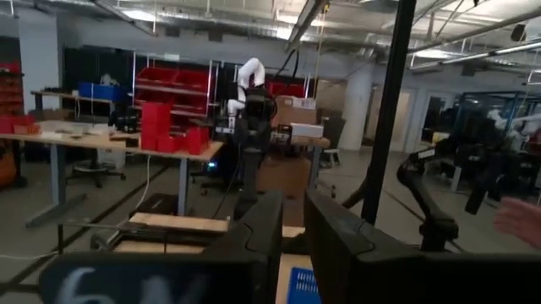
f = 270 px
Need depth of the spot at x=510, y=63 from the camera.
Roughly 511 centimeters.
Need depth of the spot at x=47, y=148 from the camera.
Roughly 366 centimeters.
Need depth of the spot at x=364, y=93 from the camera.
Roughly 527 centimeters.
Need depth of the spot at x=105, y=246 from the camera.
Roughly 75 centimeters.
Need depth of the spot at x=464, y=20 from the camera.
Roughly 419 centimeters.
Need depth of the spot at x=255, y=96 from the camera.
Roughly 71 centimeters.
